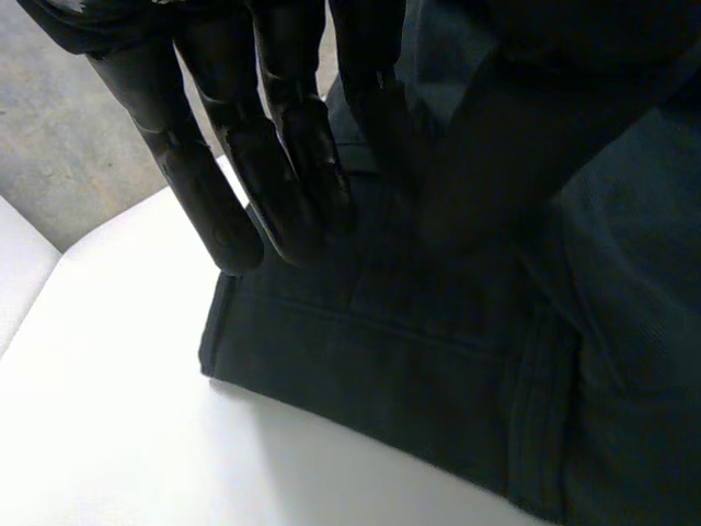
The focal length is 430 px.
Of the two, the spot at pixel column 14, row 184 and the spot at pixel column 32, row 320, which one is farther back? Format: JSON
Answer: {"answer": "spot at pixel column 14, row 184"}
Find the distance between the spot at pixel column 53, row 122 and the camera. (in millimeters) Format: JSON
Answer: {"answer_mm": 490}
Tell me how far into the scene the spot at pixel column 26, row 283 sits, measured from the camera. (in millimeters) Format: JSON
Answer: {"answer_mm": 459}
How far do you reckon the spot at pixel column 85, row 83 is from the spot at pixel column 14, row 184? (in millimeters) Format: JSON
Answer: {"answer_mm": 150}
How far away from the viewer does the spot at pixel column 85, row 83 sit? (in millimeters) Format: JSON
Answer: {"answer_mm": 483}
